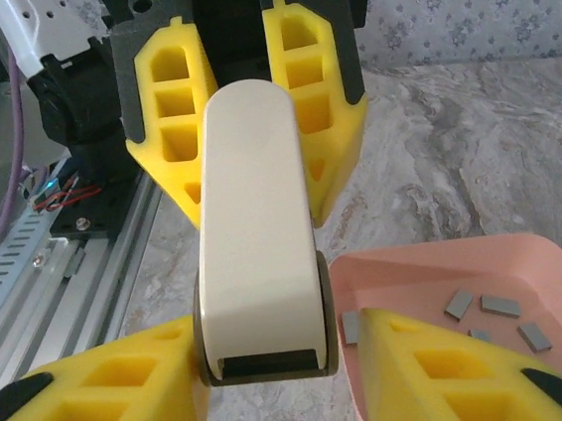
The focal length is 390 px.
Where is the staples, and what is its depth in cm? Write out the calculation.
Pixel: (500, 306)
Edges: (481, 302), (519, 310)
Apparent span = √((519 - 481)² + (310 - 302)²) = 39 px
Physical span ≈ 2.8 cm
Depth = focal length · physical span / apparent span = 390 · 2.8 / 39 = 28.0 cm
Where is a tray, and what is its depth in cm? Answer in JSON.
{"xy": [480, 245], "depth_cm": 30.6}
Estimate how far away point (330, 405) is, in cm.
25.9
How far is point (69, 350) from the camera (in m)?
0.301
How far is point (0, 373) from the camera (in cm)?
28.8
